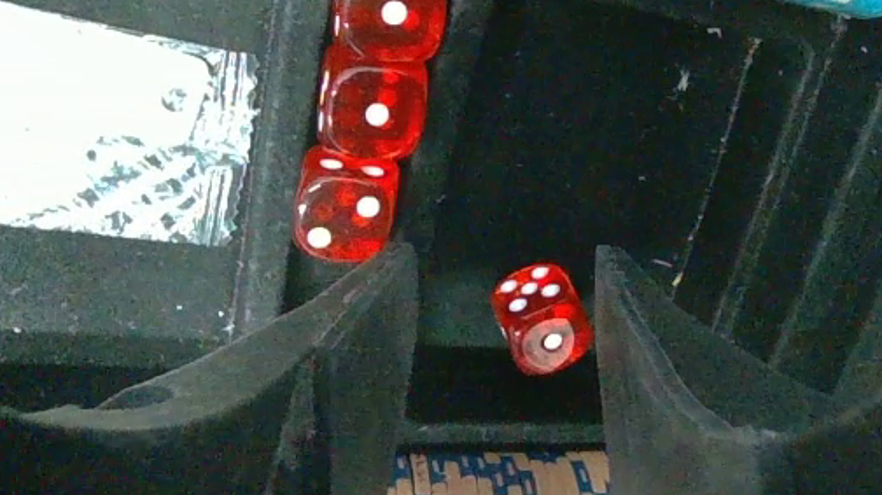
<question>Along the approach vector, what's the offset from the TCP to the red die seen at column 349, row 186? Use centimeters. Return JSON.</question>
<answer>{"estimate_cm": 0.5}</answer>
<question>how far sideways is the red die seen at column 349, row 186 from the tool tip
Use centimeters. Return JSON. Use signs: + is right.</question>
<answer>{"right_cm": -2.8}</answer>
